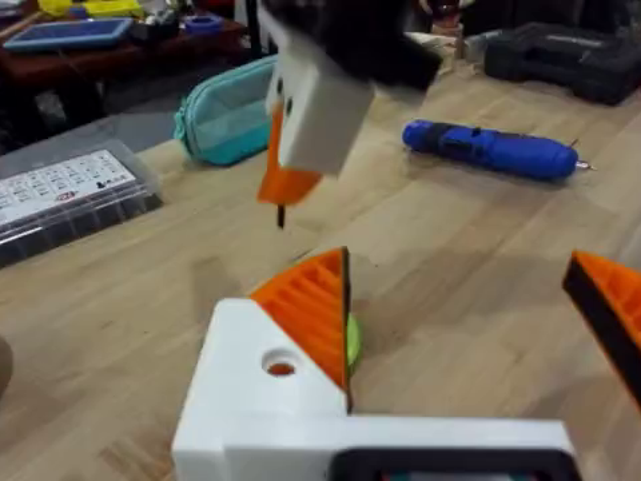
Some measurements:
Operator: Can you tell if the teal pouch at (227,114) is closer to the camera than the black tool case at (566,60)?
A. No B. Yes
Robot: B
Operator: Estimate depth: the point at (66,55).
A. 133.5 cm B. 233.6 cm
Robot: A
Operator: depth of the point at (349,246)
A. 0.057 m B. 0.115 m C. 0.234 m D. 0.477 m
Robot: D
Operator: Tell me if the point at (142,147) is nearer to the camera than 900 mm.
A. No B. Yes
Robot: A
